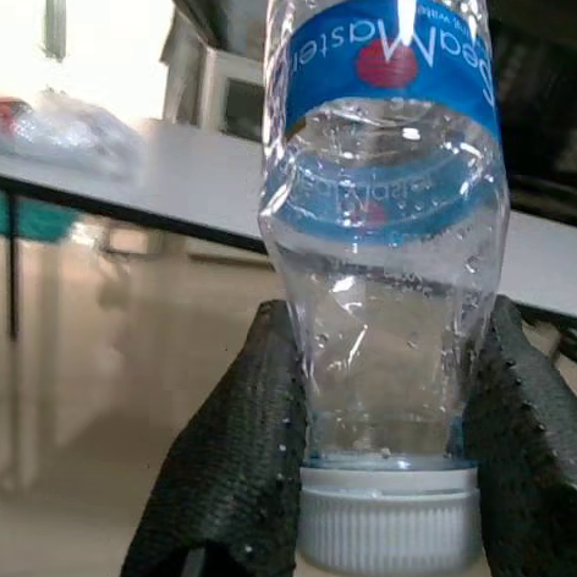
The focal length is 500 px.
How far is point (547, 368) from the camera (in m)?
0.072
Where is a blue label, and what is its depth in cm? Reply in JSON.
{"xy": [367, 48], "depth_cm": 8.2}
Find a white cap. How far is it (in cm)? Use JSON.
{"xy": [371, 523], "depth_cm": 6.4}
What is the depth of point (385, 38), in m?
0.081
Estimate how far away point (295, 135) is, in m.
0.088
